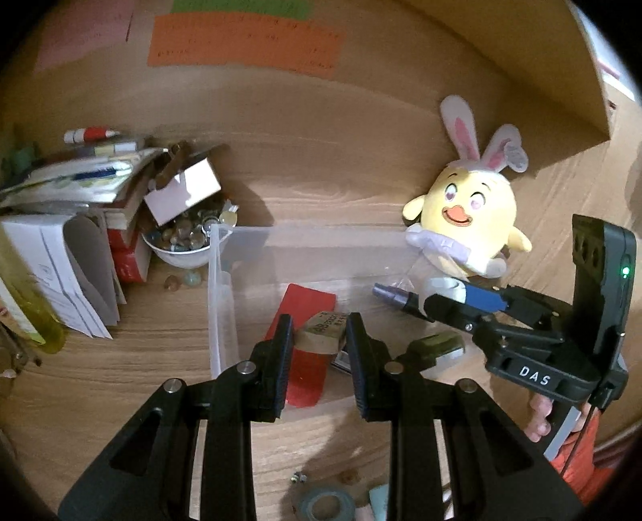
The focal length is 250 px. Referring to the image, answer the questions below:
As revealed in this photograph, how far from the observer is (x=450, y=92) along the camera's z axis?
268 millimetres

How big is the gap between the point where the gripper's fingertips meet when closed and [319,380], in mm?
73

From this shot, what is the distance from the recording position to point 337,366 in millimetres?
210

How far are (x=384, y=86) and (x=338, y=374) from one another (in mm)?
333

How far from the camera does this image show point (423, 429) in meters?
0.050

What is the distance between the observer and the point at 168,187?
0.610 feet

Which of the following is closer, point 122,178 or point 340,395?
point 122,178

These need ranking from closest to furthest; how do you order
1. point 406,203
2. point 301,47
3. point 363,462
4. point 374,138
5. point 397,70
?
1. point 363,462
2. point 301,47
3. point 397,70
4. point 374,138
5. point 406,203

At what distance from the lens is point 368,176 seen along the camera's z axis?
344 mm

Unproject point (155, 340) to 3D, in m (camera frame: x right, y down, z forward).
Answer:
(-0.154, 0.075, 0.183)

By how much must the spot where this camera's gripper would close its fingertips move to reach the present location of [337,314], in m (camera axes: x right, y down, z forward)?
(0.010, -0.002, 0.015)

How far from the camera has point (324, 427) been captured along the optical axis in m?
0.171

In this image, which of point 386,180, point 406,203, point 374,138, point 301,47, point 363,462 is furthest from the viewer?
point 406,203

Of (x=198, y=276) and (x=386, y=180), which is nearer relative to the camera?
(x=198, y=276)

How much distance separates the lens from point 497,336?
0.374 feet

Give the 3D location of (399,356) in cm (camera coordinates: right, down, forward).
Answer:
(7.5, 9.4, 21.7)

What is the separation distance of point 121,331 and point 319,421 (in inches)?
8.00

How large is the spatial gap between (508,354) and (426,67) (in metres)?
0.342

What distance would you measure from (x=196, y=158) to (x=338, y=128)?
0.175m

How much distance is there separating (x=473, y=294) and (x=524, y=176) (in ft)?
0.961

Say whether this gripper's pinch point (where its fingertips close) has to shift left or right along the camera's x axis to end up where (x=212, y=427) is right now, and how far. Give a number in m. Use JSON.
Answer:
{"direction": "left", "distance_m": 0.028}

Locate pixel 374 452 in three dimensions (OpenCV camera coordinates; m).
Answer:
(0.045, 0.165, 0.159)

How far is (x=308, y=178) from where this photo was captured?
31.5 cm

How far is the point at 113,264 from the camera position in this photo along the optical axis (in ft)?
0.555

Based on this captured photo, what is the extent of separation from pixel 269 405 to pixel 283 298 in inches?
7.24

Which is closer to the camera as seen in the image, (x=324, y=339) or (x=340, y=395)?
(x=324, y=339)

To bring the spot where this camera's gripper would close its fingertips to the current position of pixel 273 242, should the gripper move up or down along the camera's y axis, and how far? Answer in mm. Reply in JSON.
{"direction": "up", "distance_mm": 51}
